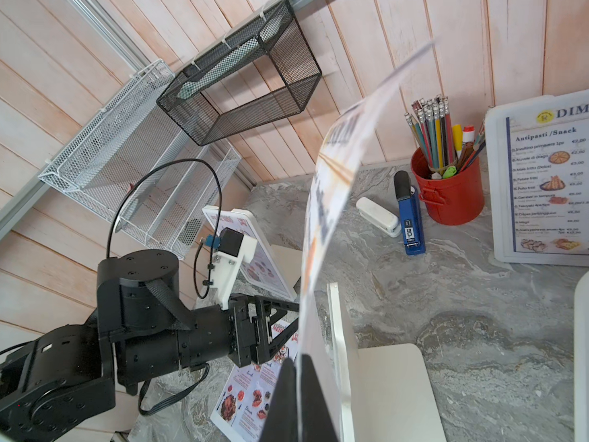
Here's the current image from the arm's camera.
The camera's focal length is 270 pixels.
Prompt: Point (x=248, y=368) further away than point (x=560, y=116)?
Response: yes

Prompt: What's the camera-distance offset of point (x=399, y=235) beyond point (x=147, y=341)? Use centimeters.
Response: 25.7

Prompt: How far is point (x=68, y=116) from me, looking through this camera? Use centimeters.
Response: 62.4

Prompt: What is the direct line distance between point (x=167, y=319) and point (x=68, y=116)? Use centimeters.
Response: 61.4

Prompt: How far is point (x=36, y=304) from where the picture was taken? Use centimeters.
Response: 57.5

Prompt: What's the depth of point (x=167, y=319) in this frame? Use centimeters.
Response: 27.2

